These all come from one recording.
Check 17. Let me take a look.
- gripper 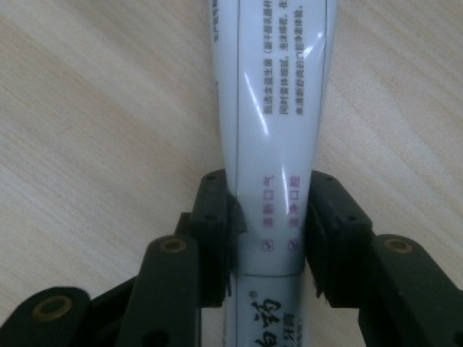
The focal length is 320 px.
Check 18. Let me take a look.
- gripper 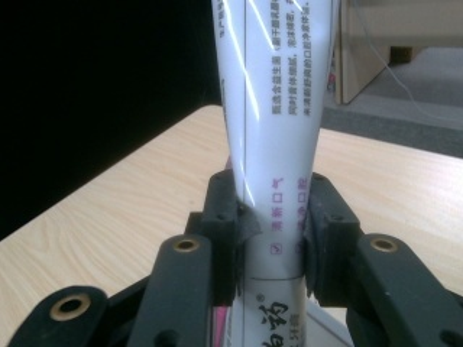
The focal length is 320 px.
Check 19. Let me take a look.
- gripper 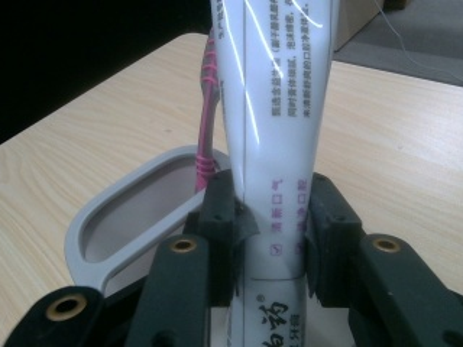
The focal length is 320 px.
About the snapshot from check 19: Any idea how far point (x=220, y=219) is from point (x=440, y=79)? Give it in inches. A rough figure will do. 63
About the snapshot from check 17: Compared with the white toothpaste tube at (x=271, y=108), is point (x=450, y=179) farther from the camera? Yes
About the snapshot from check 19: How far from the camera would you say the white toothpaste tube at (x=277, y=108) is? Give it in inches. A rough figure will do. 3
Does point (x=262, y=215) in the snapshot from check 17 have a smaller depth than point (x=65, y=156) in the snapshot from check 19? Yes
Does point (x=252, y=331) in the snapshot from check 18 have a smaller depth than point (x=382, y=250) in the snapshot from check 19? No
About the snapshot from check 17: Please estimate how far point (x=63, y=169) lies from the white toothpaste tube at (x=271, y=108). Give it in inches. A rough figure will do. 3
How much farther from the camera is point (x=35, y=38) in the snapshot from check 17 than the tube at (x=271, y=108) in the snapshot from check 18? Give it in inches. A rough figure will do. 1
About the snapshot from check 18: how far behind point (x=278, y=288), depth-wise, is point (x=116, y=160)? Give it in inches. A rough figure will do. 19
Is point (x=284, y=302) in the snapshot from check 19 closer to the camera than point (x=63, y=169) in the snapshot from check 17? Yes
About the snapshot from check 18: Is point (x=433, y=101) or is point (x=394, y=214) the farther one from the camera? point (x=433, y=101)
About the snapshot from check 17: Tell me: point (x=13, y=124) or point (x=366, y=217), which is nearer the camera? point (x=366, y=217)
